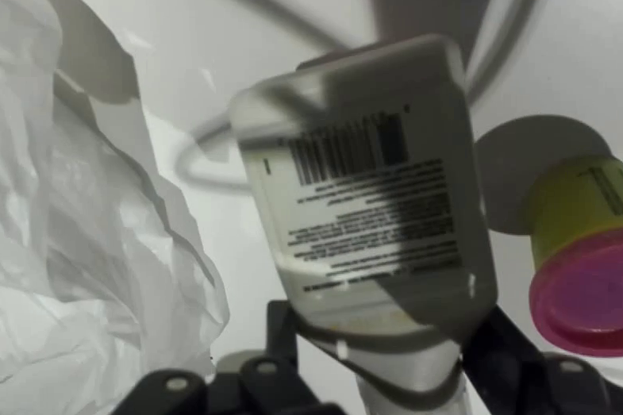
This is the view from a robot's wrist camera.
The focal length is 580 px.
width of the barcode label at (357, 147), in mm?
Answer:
About 13 millimetres.
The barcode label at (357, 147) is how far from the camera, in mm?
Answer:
About 145 millimetres.
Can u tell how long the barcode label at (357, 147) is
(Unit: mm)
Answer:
About 28 millimetres.
